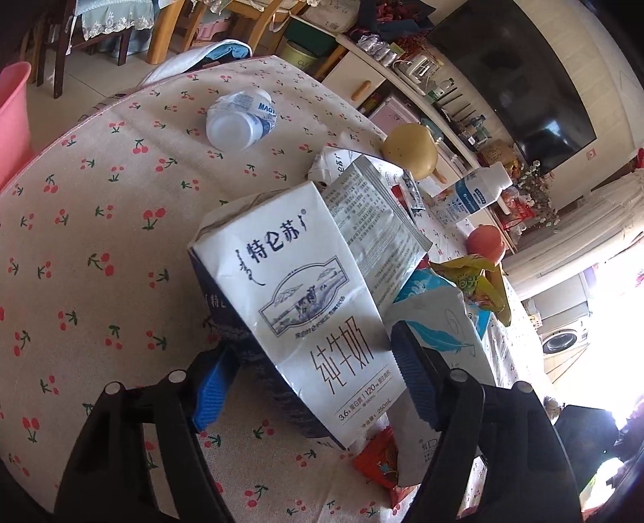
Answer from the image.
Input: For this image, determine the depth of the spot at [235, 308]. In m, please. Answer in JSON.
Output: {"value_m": 0.077}
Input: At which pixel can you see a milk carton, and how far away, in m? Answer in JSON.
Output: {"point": [305, 305], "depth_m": 0.091}
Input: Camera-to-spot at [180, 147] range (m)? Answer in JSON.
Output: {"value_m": 0.150}
